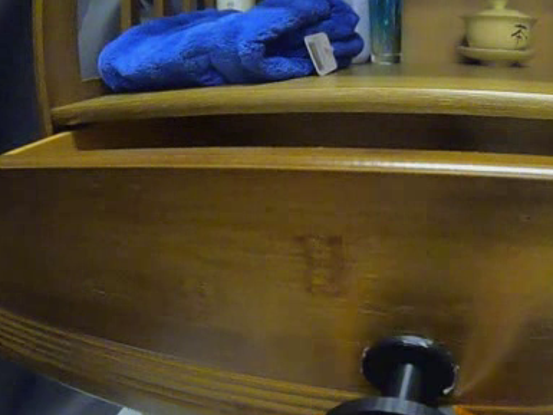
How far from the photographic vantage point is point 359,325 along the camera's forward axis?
0.149 m

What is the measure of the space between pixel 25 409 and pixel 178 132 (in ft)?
3.398

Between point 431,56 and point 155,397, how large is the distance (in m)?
0.537

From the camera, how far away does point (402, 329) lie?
0.475ft

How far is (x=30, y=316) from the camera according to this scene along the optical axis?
20.9 cm

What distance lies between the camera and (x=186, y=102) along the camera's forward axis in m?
0.278

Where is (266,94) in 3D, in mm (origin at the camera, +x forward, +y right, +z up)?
(257, -8, 72)

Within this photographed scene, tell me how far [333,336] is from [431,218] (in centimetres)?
5.8

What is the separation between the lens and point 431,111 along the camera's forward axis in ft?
0.739

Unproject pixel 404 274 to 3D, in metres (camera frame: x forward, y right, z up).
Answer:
(0.140, 0.039, -0.024)

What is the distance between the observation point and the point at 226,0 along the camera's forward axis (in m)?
0.498

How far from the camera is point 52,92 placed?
328 mm

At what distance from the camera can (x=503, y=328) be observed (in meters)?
0.135

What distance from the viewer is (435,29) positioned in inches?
20.90

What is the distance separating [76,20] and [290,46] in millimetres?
181

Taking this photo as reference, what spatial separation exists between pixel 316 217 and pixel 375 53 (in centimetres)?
41.3

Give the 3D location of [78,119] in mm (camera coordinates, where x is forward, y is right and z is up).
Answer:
(323, -150, 74)

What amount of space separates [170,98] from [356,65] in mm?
248
